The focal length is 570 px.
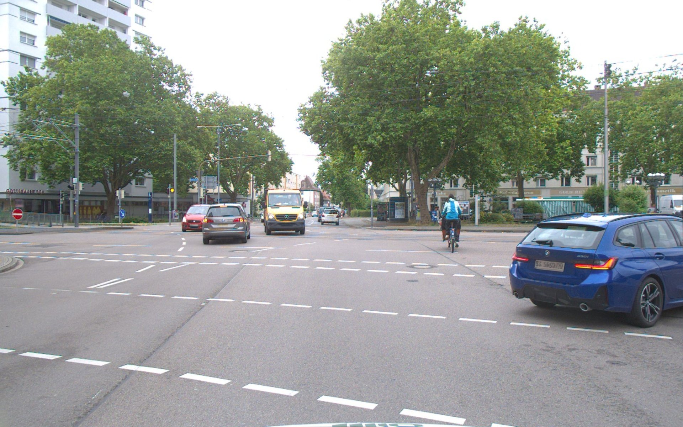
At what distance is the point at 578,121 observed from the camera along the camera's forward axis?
69750 mm

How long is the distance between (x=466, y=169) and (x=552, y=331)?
54716 mm

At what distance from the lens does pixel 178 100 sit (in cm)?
7042

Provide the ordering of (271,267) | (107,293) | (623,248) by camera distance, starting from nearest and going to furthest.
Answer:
(623,248), (107,293), (271,267)

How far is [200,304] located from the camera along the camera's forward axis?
926 cm

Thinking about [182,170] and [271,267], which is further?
[182,170]

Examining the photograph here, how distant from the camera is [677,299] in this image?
8.08 meters

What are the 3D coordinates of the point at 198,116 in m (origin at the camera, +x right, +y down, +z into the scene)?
(-17.68, -10.62, 68.22)

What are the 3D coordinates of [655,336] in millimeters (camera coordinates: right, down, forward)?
(3823, 1498, 7119)

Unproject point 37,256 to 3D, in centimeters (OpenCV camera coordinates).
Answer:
(-1039, 148, 1925)

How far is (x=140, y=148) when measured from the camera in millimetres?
63243

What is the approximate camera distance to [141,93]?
6513 centimetres

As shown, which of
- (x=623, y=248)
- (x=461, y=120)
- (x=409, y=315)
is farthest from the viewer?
(x=461, y=120)

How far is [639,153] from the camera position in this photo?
209ft

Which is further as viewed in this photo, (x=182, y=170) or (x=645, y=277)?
(x=182, y=170)

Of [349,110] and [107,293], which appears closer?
[107,293]

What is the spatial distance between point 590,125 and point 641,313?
73.0 m

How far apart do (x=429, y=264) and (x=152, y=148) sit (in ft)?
177

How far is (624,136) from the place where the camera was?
77.9 m

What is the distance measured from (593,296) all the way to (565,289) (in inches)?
13.4

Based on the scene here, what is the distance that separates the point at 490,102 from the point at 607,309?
3828 centimetres

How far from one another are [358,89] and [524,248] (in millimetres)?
38829

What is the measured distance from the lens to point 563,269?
7.67m
